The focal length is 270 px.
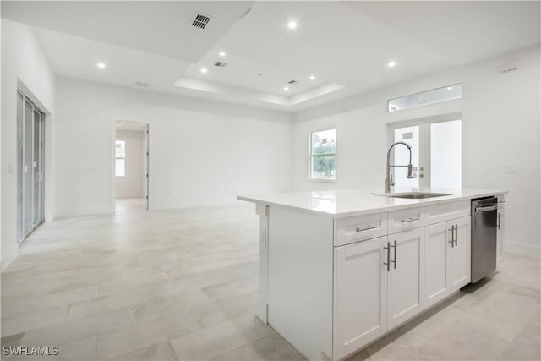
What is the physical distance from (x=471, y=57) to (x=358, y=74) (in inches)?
71.1

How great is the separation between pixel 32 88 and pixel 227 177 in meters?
4.69

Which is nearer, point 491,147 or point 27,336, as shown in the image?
point 27,336

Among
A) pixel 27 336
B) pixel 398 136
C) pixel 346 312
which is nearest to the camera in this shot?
pixel 346 312

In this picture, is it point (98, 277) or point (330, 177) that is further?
point (330, 177)

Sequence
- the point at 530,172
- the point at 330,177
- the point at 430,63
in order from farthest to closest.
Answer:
the point at 330,177 → the point at 430,63 → the point at 530,172

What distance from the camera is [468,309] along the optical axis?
6.70 feet

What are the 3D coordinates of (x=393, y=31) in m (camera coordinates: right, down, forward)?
(1.69, -2.05, 3.67)

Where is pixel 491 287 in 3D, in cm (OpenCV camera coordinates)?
(201, 98, 243)

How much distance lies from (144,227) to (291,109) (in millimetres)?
5643

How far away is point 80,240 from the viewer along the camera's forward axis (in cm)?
382

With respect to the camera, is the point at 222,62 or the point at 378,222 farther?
the point at 222,62

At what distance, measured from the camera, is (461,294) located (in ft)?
7.48

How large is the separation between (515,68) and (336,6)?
2875 millimetres

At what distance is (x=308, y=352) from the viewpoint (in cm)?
148

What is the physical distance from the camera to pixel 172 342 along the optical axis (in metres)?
1.60

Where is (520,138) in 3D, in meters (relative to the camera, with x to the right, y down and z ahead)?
(3.55, -0.60, 3.79)

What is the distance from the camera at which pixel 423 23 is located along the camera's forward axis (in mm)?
3064

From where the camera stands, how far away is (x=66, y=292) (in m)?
2.25

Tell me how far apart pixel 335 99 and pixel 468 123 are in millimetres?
3423

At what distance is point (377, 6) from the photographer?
2746 millimetres

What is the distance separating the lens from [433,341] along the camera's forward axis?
164 cm

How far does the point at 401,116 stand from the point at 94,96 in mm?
6732
